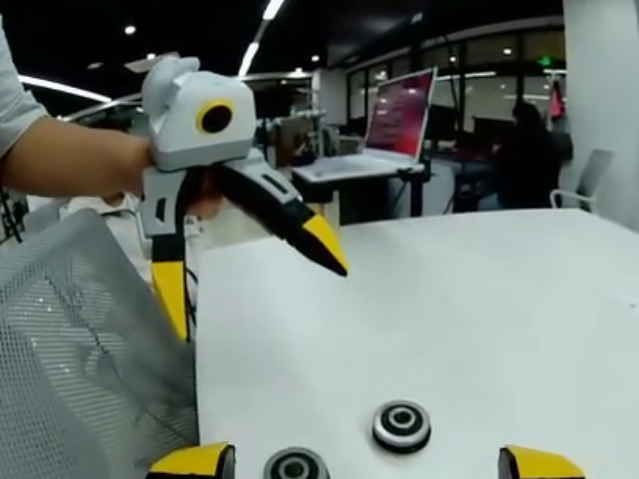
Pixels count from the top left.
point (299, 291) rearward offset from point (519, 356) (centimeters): 15
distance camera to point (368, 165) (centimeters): 76
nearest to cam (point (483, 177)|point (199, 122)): point (199, 122)
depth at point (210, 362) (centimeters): 30
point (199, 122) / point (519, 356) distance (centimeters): 35
